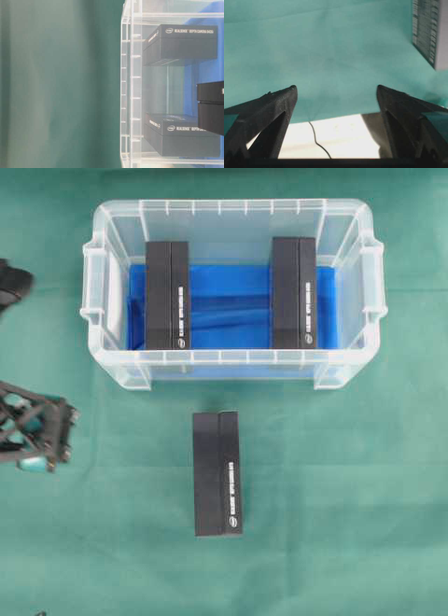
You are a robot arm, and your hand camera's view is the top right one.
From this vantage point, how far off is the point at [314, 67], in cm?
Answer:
40.7 cm
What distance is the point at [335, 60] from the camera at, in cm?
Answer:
40.3 cm
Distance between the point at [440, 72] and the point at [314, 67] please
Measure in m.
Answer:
0.248 m
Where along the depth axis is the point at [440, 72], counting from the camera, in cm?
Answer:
43.8 cm
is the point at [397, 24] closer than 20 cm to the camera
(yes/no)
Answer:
no
